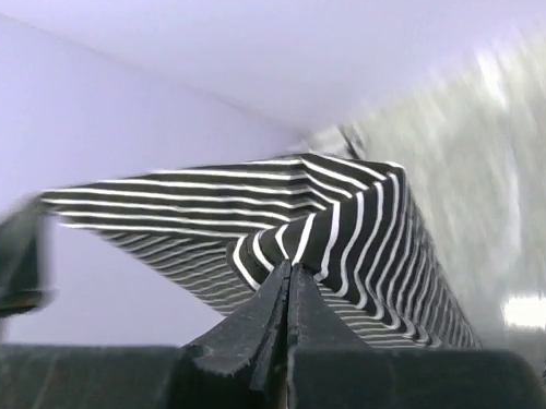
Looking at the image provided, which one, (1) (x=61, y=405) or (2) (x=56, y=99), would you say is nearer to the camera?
(1) (x=61, y=405)

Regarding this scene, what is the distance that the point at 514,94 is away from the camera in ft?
1.658

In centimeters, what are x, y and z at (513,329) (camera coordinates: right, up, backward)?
(25.6, -13.4, -43.1)

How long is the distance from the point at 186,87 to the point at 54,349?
867mm

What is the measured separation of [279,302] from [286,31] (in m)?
0.592

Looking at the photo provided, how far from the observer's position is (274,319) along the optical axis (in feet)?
0.307

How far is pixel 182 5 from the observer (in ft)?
2.038

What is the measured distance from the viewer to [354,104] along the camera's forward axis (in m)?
0.790

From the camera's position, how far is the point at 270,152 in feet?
3.032

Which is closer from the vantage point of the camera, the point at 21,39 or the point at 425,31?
the point at 425,31

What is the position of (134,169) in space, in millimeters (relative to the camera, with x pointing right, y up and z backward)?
(-245, 62, -791)

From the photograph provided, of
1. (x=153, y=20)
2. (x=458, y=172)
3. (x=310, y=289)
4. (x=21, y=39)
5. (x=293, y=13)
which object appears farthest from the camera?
(x=21, y=39)

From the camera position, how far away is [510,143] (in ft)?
1.617

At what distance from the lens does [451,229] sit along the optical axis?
1.763 feet

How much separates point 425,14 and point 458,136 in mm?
163

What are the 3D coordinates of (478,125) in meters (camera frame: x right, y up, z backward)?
(0.268, 0.103, -0.541)

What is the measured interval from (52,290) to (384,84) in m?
0.636

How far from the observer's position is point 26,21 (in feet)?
2.419

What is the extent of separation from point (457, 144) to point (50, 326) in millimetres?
675

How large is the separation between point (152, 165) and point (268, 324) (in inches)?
29.79

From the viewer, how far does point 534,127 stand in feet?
1.543

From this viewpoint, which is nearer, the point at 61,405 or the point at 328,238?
the point at 61,405

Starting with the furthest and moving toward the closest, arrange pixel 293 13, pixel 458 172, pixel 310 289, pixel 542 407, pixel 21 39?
pixel 21 39 → pixel 293 13 → pixel 458 172 → pixel 310 289 → pixel 542 407
